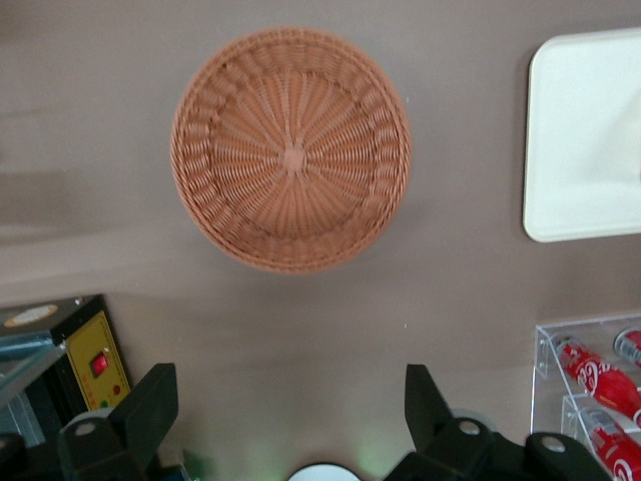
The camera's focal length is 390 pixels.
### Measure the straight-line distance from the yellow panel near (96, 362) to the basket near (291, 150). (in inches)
16 in

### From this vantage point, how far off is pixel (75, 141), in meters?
0.52 m

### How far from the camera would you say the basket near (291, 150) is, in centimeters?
51 cm

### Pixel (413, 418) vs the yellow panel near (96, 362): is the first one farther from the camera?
no

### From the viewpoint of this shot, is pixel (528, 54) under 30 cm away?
no

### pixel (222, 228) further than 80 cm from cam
no

